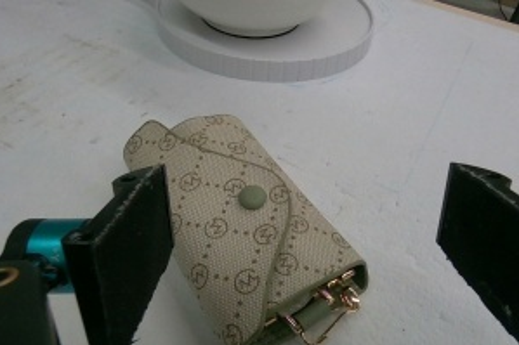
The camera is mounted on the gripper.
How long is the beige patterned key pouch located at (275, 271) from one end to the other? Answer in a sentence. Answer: The overall length of the beige patterned key pouch located at (275, 271) works out to 109 mm.
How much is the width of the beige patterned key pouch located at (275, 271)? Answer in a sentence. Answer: Width-wise, the beige patterned key pouch located at (275, 271) comes in at 53 mm.
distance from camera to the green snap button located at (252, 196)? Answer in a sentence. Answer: The estimated depth of the green snap button located at (252, 196) from the camera is 135 mm.
